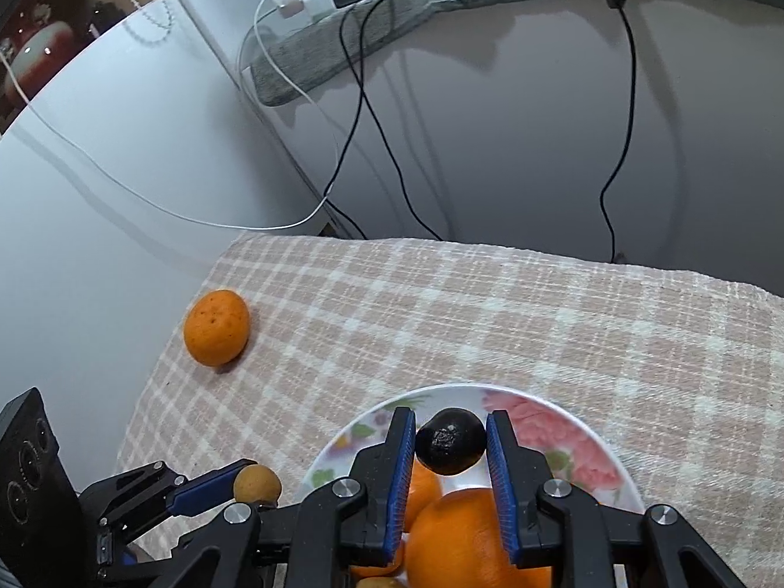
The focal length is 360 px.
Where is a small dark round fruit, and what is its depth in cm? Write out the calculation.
Position in the image: (451, 441)
Endpoints: (425, 465), (478, 418)
Apparent span = √((478 − 425)² + (465 − 418)²) = 71 px
True span ≈ 2.3 cm
Depth = focal length × true span ÷ apparent span = 360 × 2.3 ÷ 71 = 11.7 cm
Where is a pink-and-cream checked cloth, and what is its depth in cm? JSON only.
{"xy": [749, 409], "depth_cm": 13.9}
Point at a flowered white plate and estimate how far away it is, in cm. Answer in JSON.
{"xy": [577, 454], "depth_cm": 14.2}
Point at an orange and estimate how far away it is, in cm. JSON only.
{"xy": [215, 333], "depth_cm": 26.6}
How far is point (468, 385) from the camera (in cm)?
17.1
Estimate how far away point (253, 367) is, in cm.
28.3
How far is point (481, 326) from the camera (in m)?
0.228
